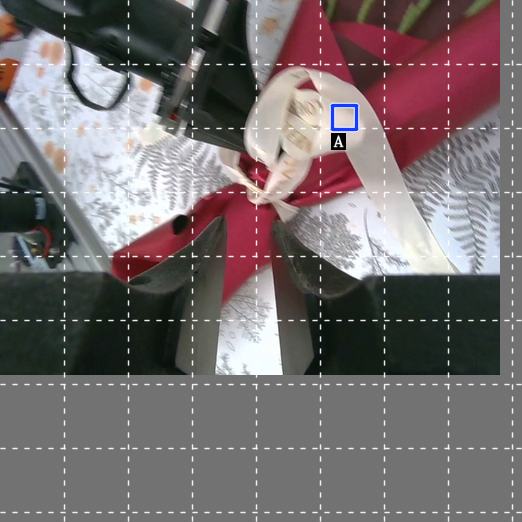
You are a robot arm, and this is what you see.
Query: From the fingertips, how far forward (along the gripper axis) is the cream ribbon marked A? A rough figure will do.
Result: That'd be 6 cm.
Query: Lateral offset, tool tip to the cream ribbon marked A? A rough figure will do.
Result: Close to 5 cm right.
